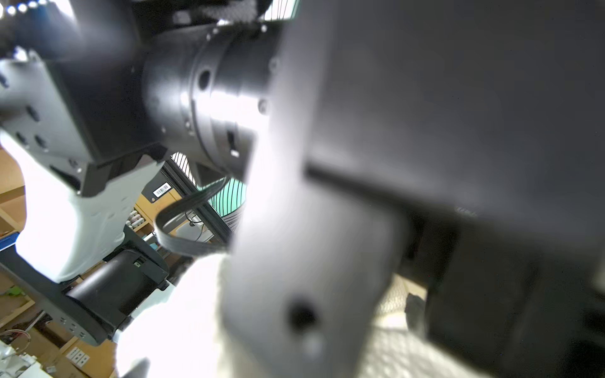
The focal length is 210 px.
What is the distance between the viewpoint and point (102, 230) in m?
0.172

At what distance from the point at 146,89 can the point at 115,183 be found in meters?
0.076

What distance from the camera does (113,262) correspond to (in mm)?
257

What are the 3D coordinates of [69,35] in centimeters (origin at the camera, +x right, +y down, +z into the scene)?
(-8.5, -5.0, 7.5)

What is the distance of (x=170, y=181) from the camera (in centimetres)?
58.5

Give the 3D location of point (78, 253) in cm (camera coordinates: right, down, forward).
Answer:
(-19.2, 5.2, 17.6)

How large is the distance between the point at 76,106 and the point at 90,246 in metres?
0.162

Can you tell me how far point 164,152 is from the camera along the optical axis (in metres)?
0.142

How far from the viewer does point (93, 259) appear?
0.684 feet

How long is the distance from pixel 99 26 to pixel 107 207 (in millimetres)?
116

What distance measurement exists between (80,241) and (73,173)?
0.316 ft

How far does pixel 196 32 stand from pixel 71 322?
29.5cm

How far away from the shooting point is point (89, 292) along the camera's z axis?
0.227 meters

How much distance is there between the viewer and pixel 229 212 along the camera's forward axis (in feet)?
1.976

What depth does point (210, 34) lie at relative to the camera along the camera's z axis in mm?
71

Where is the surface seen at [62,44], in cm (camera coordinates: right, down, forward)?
(-8.6, -4.6, 7.4)

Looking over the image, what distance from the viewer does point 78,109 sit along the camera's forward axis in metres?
0.079
